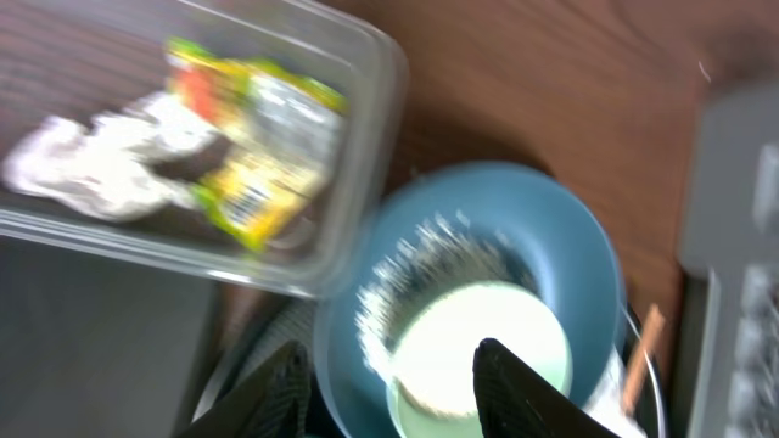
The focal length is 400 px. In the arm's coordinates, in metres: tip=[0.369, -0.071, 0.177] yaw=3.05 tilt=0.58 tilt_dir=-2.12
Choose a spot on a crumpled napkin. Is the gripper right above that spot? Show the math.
Crumpled napkin: at (93, 170)
Spot straight below the gripper: (324, 292)
Offset right in the picture ≈ -0.127 m
Offset up in the picture ≈ 0.067 m
Picture right, in the arm's axes = (cos(yaw), sin(yaw)) = (cos(3.05), sin(3.05)) = (-0.996, 0.091)
Picture up, in the arm's axes = (-sin(yaw), cos(yaw)) = (-0.091, -0.996)
Move = offset right × picture right + offset up × picture up = -0.127 × (-0.996, 0.091) + 0.067 × (-0.091, -0.996) = (0.120, -0.078) m
Target = tip + move = (0.369, -0.071) + (0.120, -0.078) = (0.489, -0.149) m
Distance to move = √(0.120² + (-0.078)²) = 0.143 m
Lined up (within 0.02 m)? 0.143 ≥ 0.02, so no
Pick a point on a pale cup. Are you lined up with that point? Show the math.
Pale cup: at (453, 338)
Spot straight below the gripper: (324, 292)
Offset right in the picture ≈ 0.082 m
Offset up in the picture ≈ -0.033 m
Picture right, in the arm's axes = (cos(yaw), sin(yaw)) = (cos(3.05), sin(3.05)) = (-0.996, 0.091)
Picture up, in the arm's axes = (-sin(yaw), cos(yaw)) = (-0.091, -0.996)
Move = offset right × picture right + offset up × picture up = 0.082 × (-0.996, 0.091) + (-0.033) × (-0.091, -0.996) = (-0.079, 0.040) m
Target = tip + move = (0.369, -0.071) + (-0.079, 0.040) = (0.290, -0.031) m
Distance to move = √((-0.079)² + 0.040²) = 0.089 m
Lined up (within 0.02 m)? 0.089 ≥ 0.02, so no
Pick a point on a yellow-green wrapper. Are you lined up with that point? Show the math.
Yellow-green wrapper: at (263, 139)
Spot straight below the gripper: (324, 292)
Offset right in the picture ≈ -0.036 m
Offset up in the picture ≈ 0.087 m
Picture right, in the arm's axes = (cos(yaw), sin(yaw)) = (cos(3.05), sin(3.05)) = (-0.996, 0.091)
Picture up, in the arm's axes = (-sin(yaw), cos(yaw)) = (-0.091, -0.996)
Move = offset right × picture right + offset up × picture up = -0.036 × (-0.996, 0.091) + 0.087 × (-0.091, -0.996) = (0.028, -0.090) m
Target = tip + move = (0.369, -0.071) + (0.028, -0.090) = (0.397, -0.161) m
Distance to move = √(0.028² + (-0.090)²) = 0.094 m
Lined up (within 0.02 m)? 0.094 ≥ 0.02, so no
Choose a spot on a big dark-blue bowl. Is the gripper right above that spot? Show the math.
Big dark-blue bowl: at (572, 254)
Spot straight below the gripper: (324, 292)
Offset right in the picture ≈ 0.170 m
Offset up in the picture ≈ 0.022 m
Picture right, in the arm's axes = (cos(yaw), sin(yaw)) = (cos(3.05), sin(3.05)) = (-0.996, 0.091)
Picture up, in the arm's axes = (-sin(yaw), cos(yaw)) = (-0.091, -0.996)
Move = offset right × picture right + offset up × picture up = 0.170 × (-0.996, 0.091) + 0.022 × (-0.091, -0.996) = (-0.171, -0.006) m
Target = tip + move = (0.369, -0.071) + (-0.171, -0.006) = (0.198, -0.077) m
Distance to move = √((-0.171)² + (-0.006)²) = 0.171 m
Lined up (within 0.02 m)? 0.171 ≥ 0.02, so no
